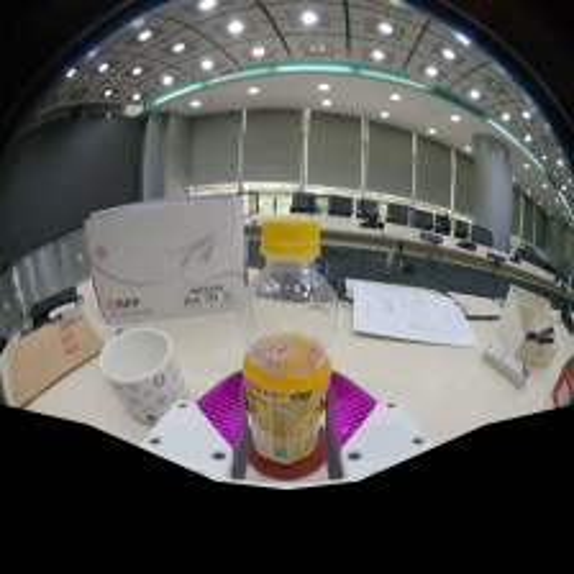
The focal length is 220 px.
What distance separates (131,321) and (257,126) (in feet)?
17.346

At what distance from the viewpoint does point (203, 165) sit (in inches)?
174.38

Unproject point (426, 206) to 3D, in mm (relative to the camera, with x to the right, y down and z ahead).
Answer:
(3537, -2032, 4610)

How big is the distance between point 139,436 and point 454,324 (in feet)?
1.958

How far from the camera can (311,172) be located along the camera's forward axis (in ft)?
14.861

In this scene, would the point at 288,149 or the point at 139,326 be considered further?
the point at 288,149

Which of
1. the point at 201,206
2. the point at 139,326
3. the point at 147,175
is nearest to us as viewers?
the point at 201,206

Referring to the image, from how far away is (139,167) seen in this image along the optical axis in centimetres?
309.8

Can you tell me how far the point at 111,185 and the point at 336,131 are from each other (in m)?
4.757

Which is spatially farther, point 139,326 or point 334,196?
point 334,196

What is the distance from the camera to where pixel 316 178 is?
4.572 m

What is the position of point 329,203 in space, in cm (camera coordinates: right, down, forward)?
(84.9, -167.2, 427.5)

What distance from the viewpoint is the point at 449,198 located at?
443.5 cm

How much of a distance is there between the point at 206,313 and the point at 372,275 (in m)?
1.777

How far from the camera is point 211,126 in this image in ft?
13.285

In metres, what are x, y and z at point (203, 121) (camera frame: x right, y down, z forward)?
(-2.006, -3.947, 3.975)

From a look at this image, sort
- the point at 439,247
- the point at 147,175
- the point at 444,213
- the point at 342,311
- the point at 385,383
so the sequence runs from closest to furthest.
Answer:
the point at 385,383 < the point at 342,311 < the point at 439,247 < the point at 147,175 < the point at 444,213

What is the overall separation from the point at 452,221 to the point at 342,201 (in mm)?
3402

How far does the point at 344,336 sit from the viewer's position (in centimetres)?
37.7

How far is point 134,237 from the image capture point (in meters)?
0.310

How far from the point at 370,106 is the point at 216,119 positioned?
3.460 m

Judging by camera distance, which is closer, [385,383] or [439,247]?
[385,383]

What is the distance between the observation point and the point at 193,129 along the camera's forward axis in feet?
13.201
